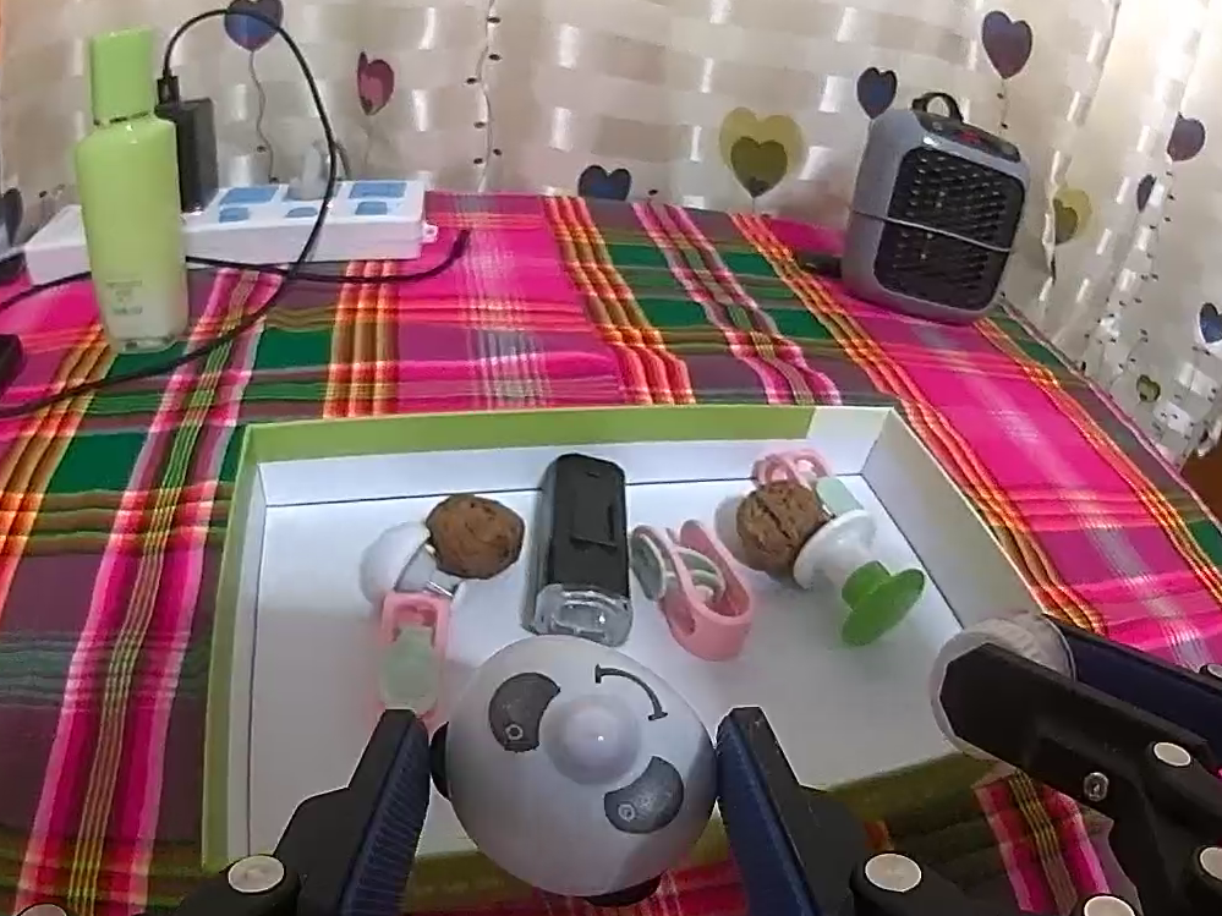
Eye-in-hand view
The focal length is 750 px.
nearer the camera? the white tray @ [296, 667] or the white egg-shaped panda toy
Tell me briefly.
The white egg-shaped panda toy, it seems.
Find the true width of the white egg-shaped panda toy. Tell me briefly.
About 4.4 cm, judging by the image.
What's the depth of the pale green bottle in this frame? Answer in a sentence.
It's roughly 25.0 cm from the lens.
